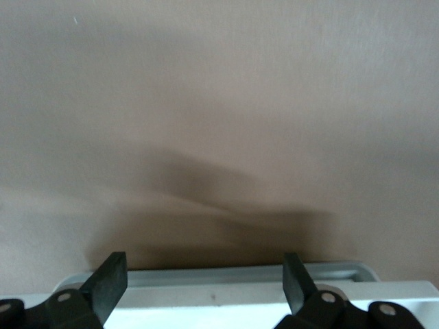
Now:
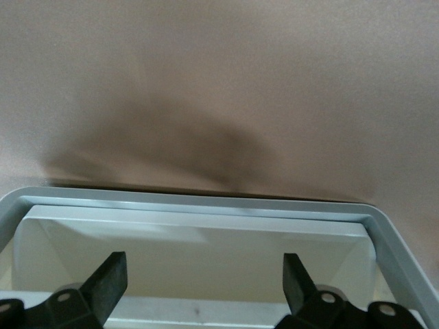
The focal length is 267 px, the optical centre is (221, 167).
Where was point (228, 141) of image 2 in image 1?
[229, 222]
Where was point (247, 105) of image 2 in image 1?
[240, 195]
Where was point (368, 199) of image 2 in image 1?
[353, 256]
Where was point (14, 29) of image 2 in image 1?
[78, 165]
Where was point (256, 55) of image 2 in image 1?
[240, 163]
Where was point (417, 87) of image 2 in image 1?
[360, 170]
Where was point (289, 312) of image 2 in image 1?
on the gripper
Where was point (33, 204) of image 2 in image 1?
hidden
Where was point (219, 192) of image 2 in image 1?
[229, 264]
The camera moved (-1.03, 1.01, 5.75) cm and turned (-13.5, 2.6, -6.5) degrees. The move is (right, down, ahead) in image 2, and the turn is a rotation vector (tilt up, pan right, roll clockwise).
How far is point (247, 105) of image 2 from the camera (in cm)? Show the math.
In image 1: (240, 195)
Lens distortion: small
With the camera's turn undone = (240, 195) rotated by (13.5, -2.6, 6.5) degrees = (228, 133)
Shift in y = 133 - 105 = 28 px
Pixels from centre = 133 - 167 = -34 px
Depth = (focal length × move down - pixels from centre × move ahead) / shift = (267 × 1.01 - (-34) × 5.75) / 28 = (269.67 - (-195.5)) / 28 = 465.17 / 28 = 16.6 cm
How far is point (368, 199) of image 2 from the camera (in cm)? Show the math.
In image 1: (353, 256)
Lens distortion: small
With the camera's turn undone = (353, 256) rotated by (13.5, -2.6, 6.5) degrees = (325, 202)
Shift in x = 325 - 368 = -43 px
Pixels from centre = 325 - 221 = 104 px
Depth = (focal length × move right - pixels from centre × move ahead) / shift = (267 × (-1.03) - 104 × 5.75) / (-43) = (-275.01 - 598) / (-43) = -873.01 / (-43) = 20.3 cm
